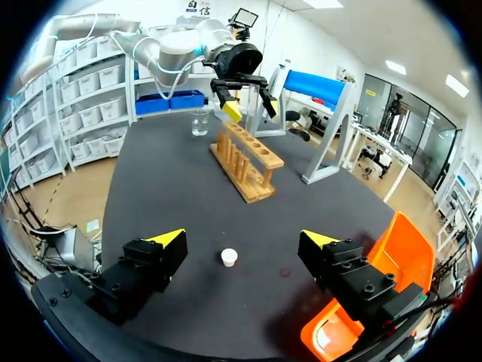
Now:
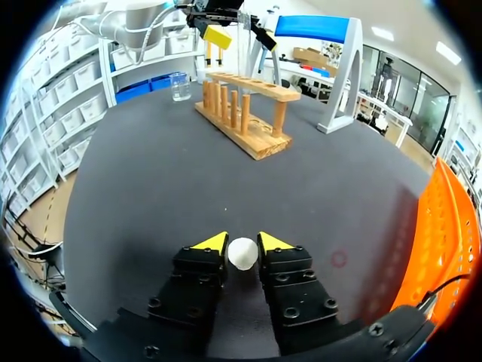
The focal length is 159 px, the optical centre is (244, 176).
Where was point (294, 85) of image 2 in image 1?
[305, 116]
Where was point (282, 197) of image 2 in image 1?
[258, 230]
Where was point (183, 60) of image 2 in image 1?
[203, 81]
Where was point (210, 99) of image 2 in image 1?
[222, 147]
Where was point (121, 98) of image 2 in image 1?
[141, 108]
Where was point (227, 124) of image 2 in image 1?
[232, 172]
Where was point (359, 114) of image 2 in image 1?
[364, 149]
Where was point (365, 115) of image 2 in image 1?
[370, 150]
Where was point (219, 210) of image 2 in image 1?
[219, 232]
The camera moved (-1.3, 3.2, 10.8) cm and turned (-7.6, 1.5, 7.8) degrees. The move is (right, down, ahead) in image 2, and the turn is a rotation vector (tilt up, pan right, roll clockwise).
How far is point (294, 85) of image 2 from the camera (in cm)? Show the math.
In image 1: (305, 116)
Lens distortion: too large to triangulate
Depth ~ 280.4 cm
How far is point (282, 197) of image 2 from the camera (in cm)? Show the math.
In image 1: (258, 230)
Lens distortion: small
Corrected for the turn = (258, 230) rotated by (7.6, -1.5, -7.8) degrees = (259, 205)
Shift in x = 259 - 282 = -23 px
Pixels from centre = 259 - 244 = 15 px
Depth = (focal length * move right - pixels from centre * move ahead) / shift = (159 * (-1.3) - 15 * 10.8) / (-23) = (-206.7 - 162) / (-23) = -368.7 / (-23) = 16.0 cm
